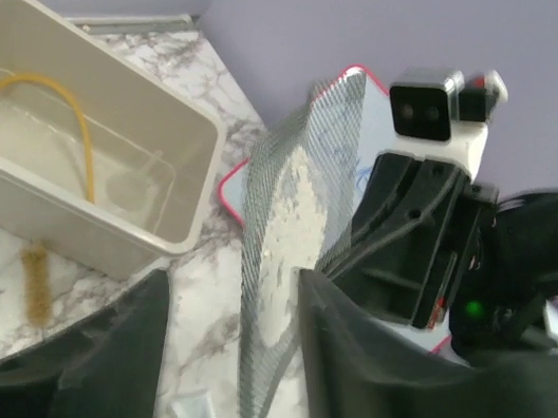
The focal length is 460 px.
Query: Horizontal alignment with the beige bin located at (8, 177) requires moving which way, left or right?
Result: left
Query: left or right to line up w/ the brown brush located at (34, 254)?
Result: left
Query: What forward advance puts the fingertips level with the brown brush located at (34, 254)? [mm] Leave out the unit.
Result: 219
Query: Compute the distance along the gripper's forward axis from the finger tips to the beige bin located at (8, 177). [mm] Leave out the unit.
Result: 200
